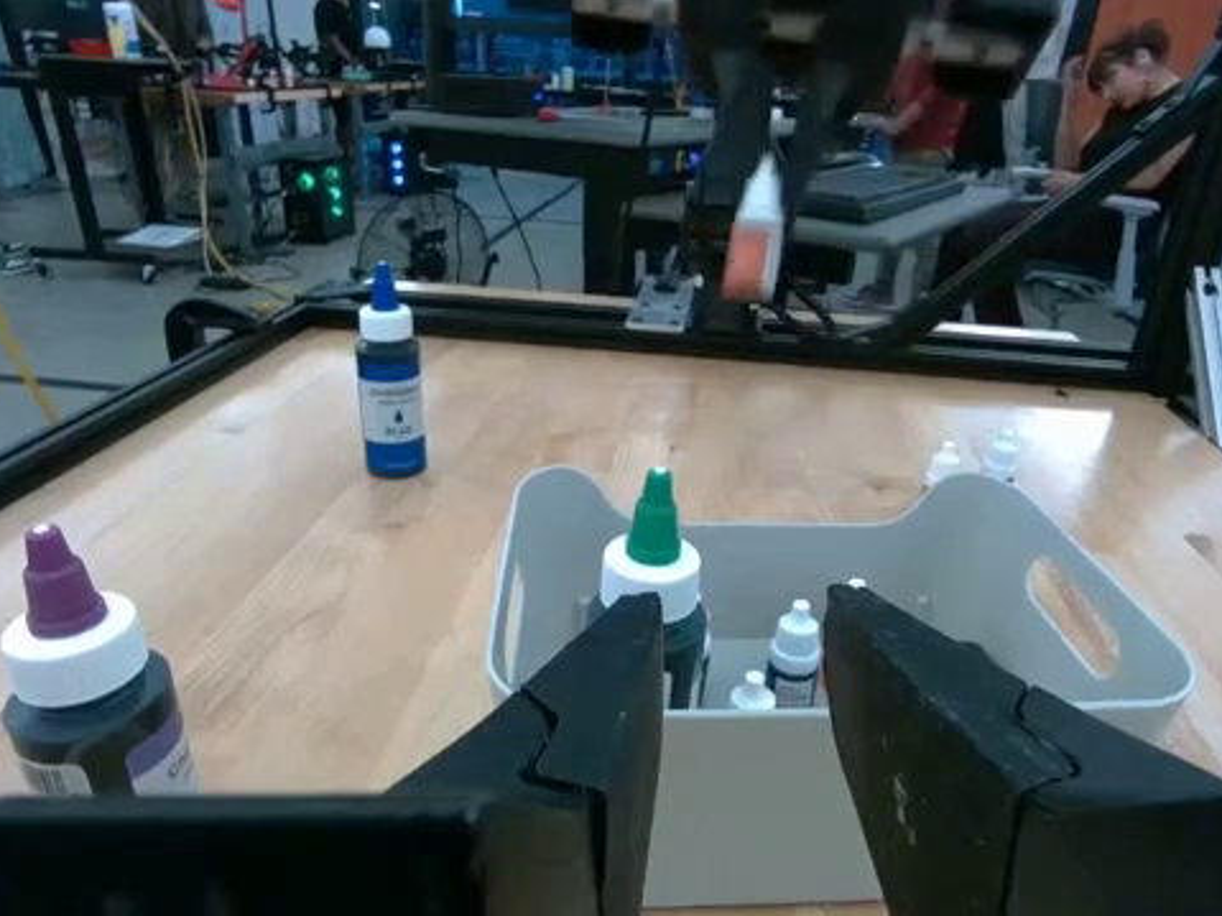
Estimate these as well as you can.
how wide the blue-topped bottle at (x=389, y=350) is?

Around 3.2cm.

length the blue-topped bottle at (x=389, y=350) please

Around 11.4cm.

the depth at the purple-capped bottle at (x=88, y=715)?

Around 18.4cm.

